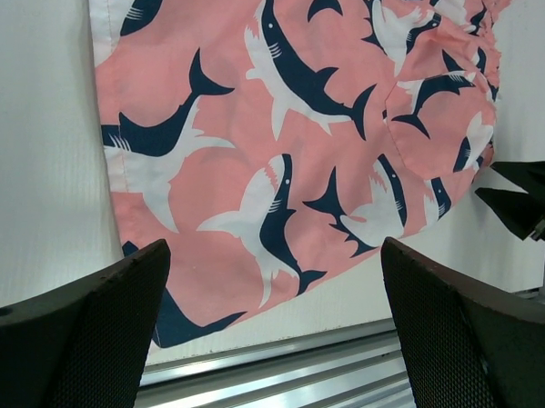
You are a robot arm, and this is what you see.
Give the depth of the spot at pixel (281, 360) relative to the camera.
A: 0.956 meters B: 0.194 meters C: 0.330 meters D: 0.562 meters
C
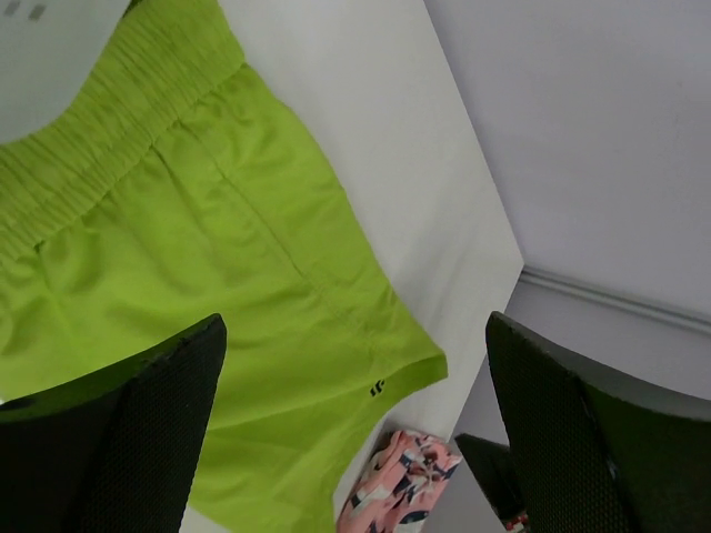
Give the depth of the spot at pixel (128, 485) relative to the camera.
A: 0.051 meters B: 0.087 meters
B
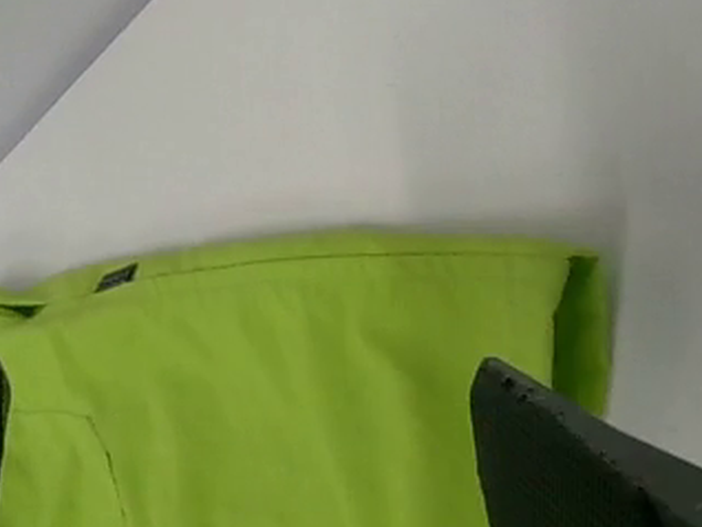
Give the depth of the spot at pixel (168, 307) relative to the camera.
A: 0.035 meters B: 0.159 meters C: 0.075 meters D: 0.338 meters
D
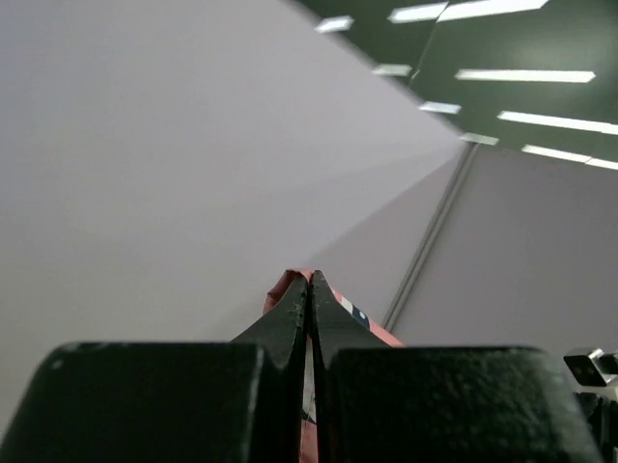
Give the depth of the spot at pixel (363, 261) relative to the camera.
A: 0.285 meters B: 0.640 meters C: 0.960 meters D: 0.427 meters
C
